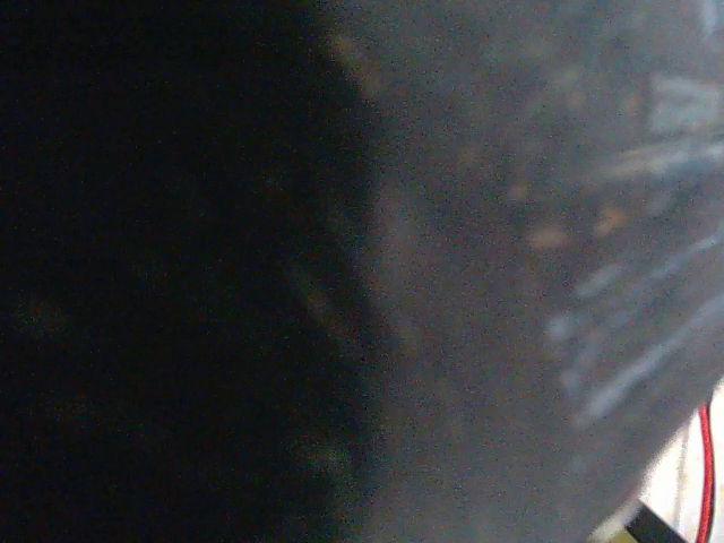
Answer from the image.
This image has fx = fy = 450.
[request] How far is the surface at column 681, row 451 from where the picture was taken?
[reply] 25.4 centimeters or so.
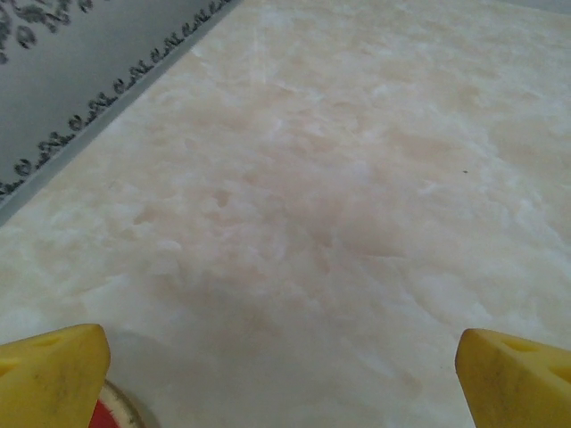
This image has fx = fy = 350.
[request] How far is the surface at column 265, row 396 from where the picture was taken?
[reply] 16.2 centimeters or so.
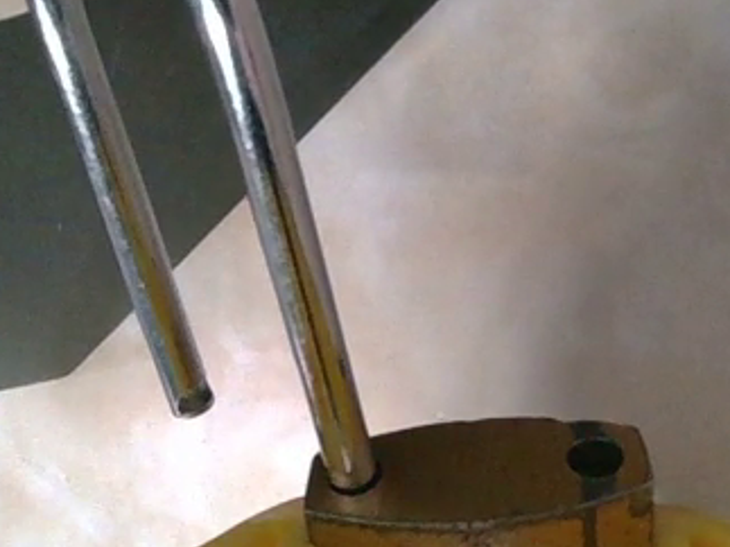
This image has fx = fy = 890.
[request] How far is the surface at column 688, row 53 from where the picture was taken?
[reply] 9.3 centimeters or so.
